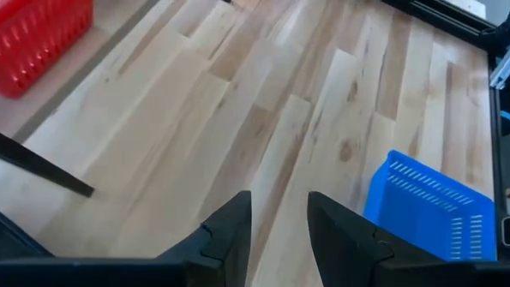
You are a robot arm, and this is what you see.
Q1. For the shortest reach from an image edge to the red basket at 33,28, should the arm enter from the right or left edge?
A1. left

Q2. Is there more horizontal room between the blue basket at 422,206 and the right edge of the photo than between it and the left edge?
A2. no

